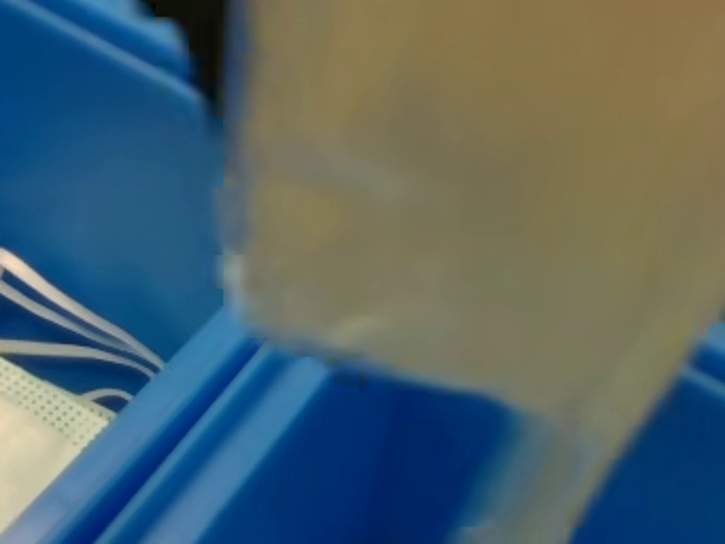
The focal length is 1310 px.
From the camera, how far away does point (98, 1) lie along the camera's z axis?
0.283 meters

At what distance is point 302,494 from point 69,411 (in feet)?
0.382

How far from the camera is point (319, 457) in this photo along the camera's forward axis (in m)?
0.261

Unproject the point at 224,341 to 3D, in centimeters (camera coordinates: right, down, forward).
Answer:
(-2.5, 1.2, 23.5)

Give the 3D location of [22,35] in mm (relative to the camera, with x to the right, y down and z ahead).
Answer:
(-74, -51, 297)

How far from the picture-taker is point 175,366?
0.759 feet

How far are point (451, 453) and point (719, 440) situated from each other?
0.239 feet

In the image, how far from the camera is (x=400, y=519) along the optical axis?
32.7 cm

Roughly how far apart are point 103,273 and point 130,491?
0.132 meters

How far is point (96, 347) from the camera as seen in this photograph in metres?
0.363

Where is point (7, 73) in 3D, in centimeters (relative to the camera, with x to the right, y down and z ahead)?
(-8.0, -4.5, 30.8)

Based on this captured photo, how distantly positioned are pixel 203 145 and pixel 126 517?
101 mm

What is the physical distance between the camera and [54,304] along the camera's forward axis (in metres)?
0.356

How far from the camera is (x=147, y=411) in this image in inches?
8.82

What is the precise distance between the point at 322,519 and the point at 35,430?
103 mm

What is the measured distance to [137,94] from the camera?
0.289 meters

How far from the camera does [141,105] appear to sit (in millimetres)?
291

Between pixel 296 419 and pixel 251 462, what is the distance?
0.042ft
